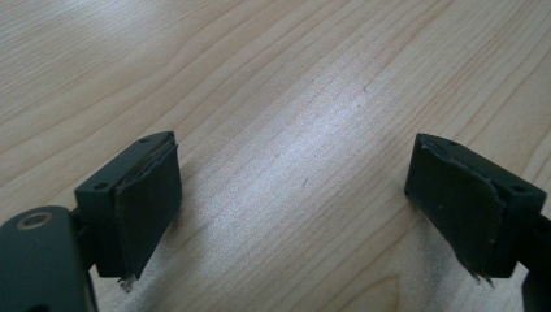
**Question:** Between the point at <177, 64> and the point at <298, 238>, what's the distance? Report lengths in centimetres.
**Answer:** 9.1 centimetres

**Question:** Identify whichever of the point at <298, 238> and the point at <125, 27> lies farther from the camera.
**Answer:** The point at <125, 27>

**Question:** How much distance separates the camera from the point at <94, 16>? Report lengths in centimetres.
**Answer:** 13.6 centimetres

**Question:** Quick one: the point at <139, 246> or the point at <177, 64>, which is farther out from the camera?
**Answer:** The point at <177, 64>

